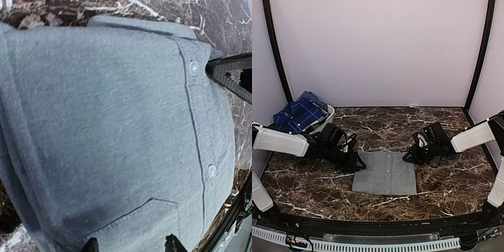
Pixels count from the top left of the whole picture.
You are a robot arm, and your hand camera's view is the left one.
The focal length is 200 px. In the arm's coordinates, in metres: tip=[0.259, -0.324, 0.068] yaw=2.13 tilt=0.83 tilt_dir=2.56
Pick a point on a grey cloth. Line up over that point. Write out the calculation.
Grey cloth: at (104, 126)
Spot straight below the gripper: (110, 232)
Gap right in the image ~ 0.002 m
Gap up in the image ~ 0.059 m
Image right, in the arm's axes = (cos(yaw), sin(yaw)) = (cos(2.13), sin(2.13)) = (-0.531, 0.848)
Image up, in the arm's axes = (-sin(yaw), cos(yaw)) = (-0.848, -0.531)
Move = gap right * image right + gap up * image up = 0.002 * (-0.531, 0.848) + 0.059 * (-0.848, -0.531) = (-0.051, -0.030) m
Goal = tip + move = (0.259, -0.324) + (-0.051, -0.030) = (0.208, -0.354) m
Length of the move = sqrt((-0.051)**2 + (-0.030)**2) = 0.059 m
Already lined up (within 0.02 m)? 0.059 >= 0.02, so no
